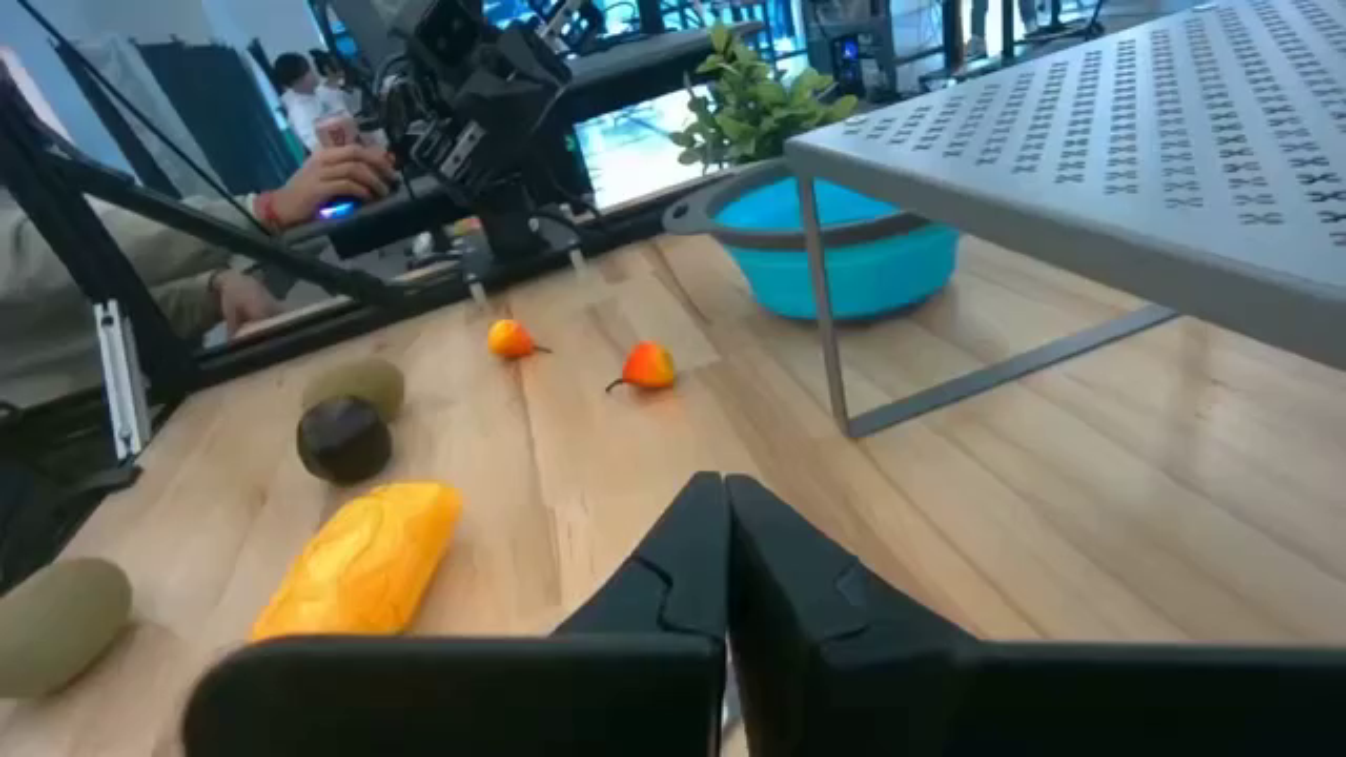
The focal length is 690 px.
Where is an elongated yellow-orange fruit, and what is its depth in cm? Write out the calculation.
Location: (362, 570)
Edge pixels: (311, 538), (418, 605)
Apparent size = √((418 − 311)² + (605 − 538)²) = 126 px
Real size ≈ 5.6 cm
Distance = focal length × real size / apparent size = 690 × 5.6 / 126 = 30.7 cm
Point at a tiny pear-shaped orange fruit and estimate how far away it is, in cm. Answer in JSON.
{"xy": [653, 375], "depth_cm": 43.8}
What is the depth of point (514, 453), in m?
0.427
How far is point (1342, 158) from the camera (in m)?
0.146
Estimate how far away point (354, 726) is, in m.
0.035
